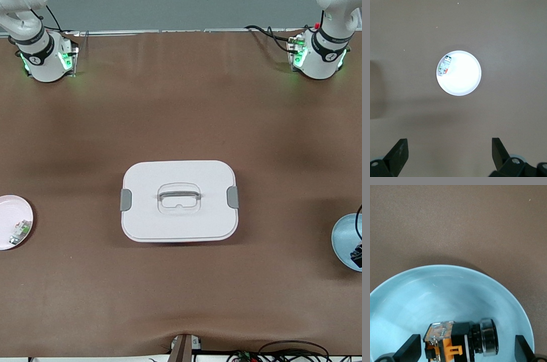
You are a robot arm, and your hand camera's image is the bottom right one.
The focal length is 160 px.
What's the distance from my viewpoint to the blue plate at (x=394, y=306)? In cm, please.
16.3

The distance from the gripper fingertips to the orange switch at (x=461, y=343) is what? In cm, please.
2.4

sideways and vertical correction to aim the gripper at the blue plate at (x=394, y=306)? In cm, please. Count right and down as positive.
-7.5, -3.8

